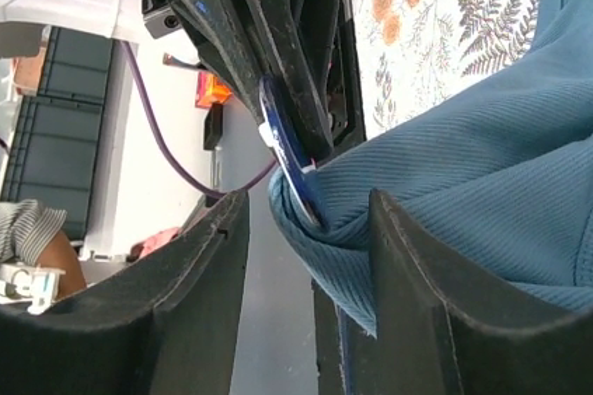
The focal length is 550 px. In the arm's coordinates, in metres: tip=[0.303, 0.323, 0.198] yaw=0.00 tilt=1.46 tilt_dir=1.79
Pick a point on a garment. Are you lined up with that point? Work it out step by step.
Garment: at (590, 192)
Spot straight below the gripper: (308, 198)
Error right in the picture ≈ 0.010 m
Error up in the picture ≈ 0.013 m
Picture right, in the arm's axes = (cos(yaw), sin(yaw)) = (cos(0.00), sin(0.00)) = (1.000, 0.000)
Picture up, in the arm's axes = (-sin(yaw), cos(yaw)) = (0.000, 1.000)
Move = error right × picture right + error up × picture up = 0.010 × (1.000, 0.000) + 0.013 × (0.000, 1.000) = (0.010, 0.013) m
Target = tip + move = (0.303, 0.323) + (0.010, 0.013) = (0.313, 0.336) m
Distance to move = √(0.010² + 0.013²) = 0.016 m
Lined up (within 0.02 m)? 0.016 < 0.02, so yes
